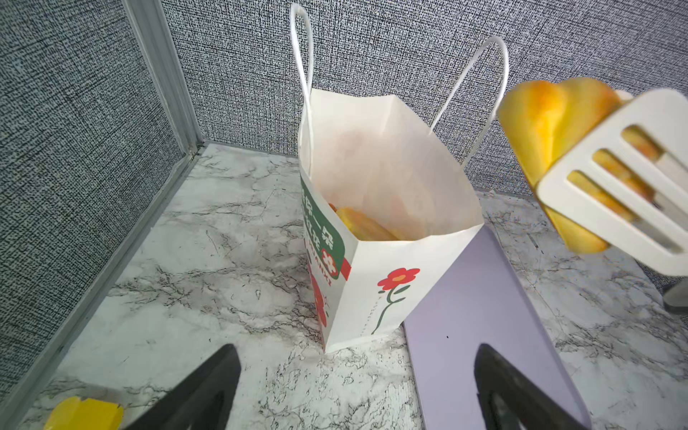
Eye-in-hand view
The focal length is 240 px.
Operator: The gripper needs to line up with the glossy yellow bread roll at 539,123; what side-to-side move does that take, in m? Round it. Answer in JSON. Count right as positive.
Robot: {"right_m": 0.09}
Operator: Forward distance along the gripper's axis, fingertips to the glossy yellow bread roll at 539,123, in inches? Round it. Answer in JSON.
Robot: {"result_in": 2}
